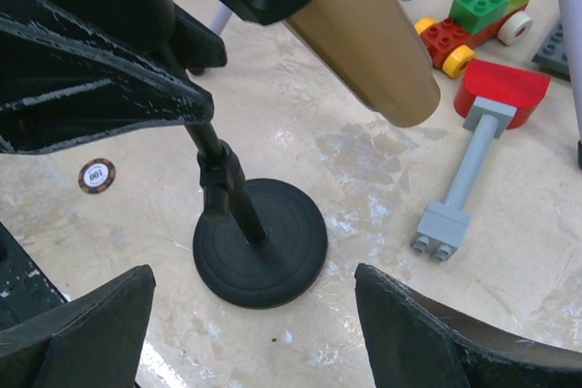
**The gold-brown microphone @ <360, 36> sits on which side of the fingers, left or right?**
right

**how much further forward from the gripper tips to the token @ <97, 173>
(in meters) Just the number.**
0.233

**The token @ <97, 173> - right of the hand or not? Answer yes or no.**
No

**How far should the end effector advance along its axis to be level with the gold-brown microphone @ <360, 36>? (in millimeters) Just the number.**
45

